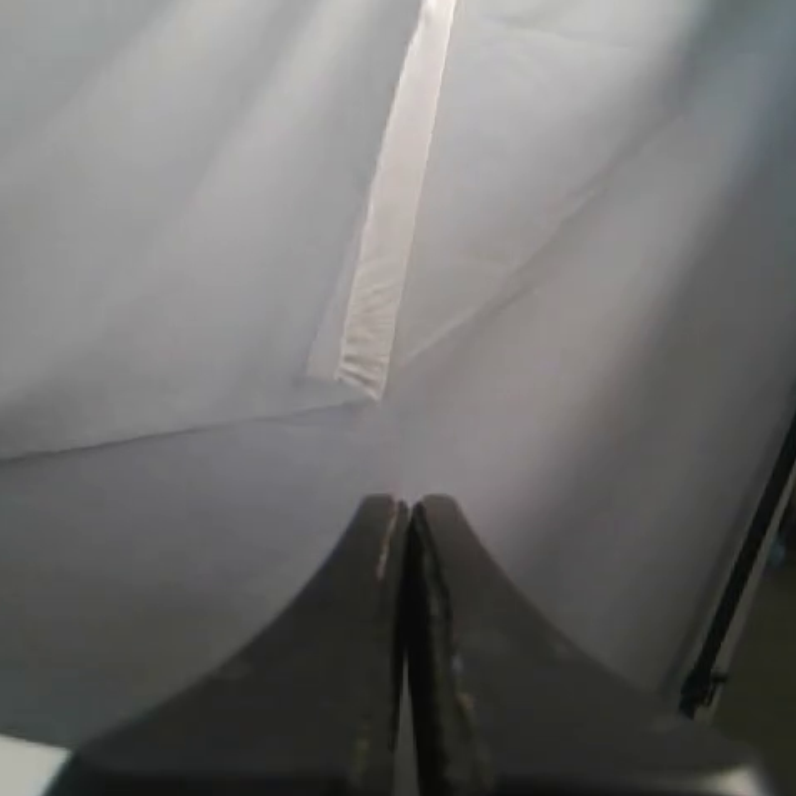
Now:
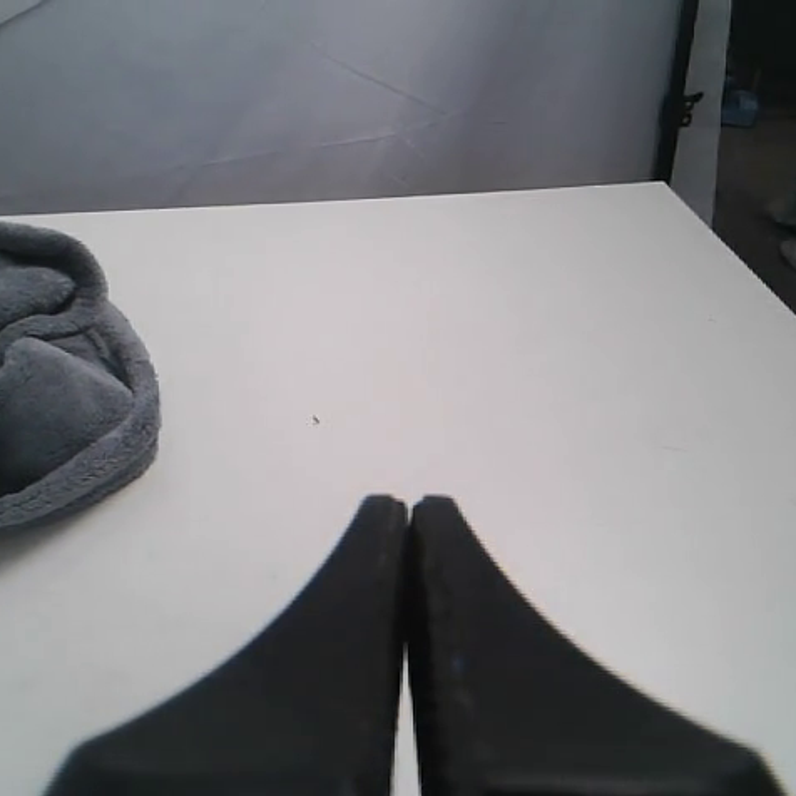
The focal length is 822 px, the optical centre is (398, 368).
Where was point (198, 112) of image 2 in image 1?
[235, 566]
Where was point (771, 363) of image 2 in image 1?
out of view
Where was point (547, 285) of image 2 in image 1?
out of view
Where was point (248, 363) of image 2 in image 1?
out of view
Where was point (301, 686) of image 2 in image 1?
on the gripper
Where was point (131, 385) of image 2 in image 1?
out of view
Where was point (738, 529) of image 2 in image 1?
out of view
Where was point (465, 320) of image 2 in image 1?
out of view
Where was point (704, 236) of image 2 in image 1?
out of view
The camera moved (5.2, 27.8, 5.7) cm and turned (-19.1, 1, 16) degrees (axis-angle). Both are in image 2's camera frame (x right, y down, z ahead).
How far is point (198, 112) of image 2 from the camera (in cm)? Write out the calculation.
In image 1: (235, 566)
Lens distortion: small
Without the rotation = (235, 566) rotated by (19.1, -1, -16) degrees = (247, 330)
Shift in y = 330 − 112 = 218 px
Pixels from centre = 330 − 368 = -38 px
Depth = (focal length × move down − pixels from centre × move ahead) ÷ shift = (822 × 27.8 − (-38) × 5.7) ÷ 218 = (22851.6 − (-216.6)) ÷ 218 = 23068.2 ÷ 218 = 105.8 cm
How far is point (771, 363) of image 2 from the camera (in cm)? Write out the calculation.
In image 1: out of view, so can't triangulate
Depth by eye ≈ 48.6 cm
